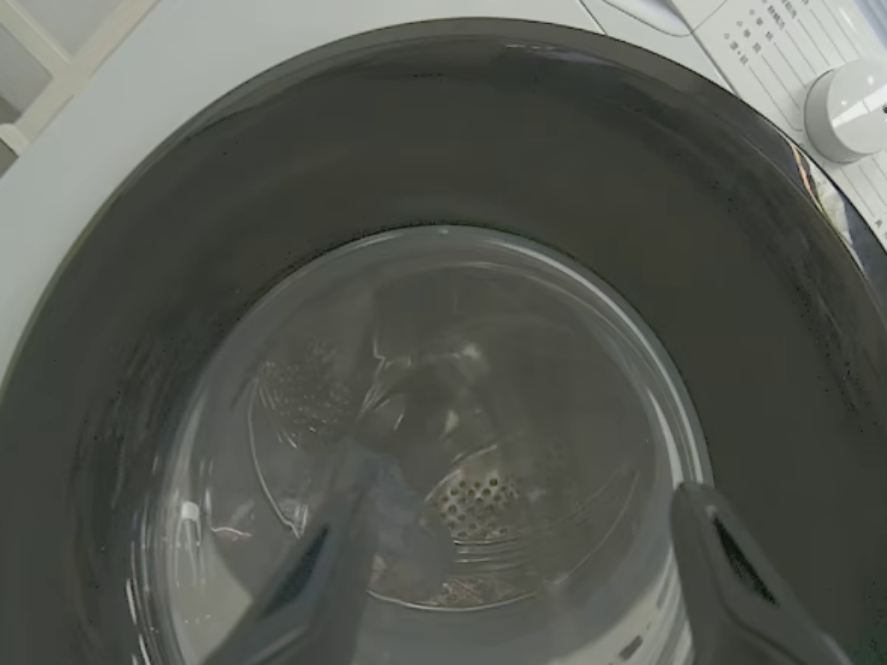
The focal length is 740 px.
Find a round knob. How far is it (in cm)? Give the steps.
Location: (857, 111)
Endpoints: (839, 68), (872, 153)
Size in pixels = sqrt((872 - 839)**2 + (153 - 68)**2) = 91 px
True size ~ 4.9 cm
Distance from the camera = focal length * true size / size in pixels = 740 * 4.9 / 91 = 39.8 cm
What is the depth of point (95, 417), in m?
0.38
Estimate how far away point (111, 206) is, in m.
0.37
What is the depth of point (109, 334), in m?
0.38
